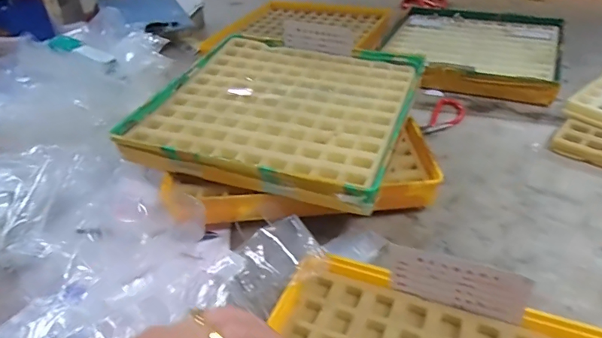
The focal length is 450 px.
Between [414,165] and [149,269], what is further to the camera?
[414,165]

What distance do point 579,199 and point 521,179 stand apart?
0.057 m

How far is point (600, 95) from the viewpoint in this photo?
1.852ft

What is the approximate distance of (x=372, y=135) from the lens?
45.1 centimetres

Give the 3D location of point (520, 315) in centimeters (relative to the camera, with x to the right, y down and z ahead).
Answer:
(15.3, 10.2, 31.7)

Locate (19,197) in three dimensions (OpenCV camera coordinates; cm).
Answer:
(-27.2, 2.7, 43.8)

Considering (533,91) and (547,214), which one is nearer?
(547,214)

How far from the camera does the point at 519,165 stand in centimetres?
51.6

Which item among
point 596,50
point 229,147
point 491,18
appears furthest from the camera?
point 491,18

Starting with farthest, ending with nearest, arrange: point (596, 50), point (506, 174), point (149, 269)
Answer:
1. point (596, 50)
2. point (506, 174)
3. point (149, 269)

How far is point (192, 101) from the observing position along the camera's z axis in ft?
1.721

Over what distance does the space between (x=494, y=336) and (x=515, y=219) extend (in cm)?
15.7

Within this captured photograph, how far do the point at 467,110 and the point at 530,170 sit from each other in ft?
0.441

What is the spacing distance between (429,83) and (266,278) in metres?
0.431

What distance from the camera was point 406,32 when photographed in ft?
2.626

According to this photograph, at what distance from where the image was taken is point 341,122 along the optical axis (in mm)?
475

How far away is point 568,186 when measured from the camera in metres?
0.480

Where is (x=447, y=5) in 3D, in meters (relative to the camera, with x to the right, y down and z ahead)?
(0.311, -0.348, 0.965)

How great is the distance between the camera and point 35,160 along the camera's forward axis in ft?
1.539

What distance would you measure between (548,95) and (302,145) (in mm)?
372

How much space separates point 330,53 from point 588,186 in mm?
337

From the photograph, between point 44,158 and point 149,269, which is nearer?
point 149,269

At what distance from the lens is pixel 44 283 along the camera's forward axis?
0.387m
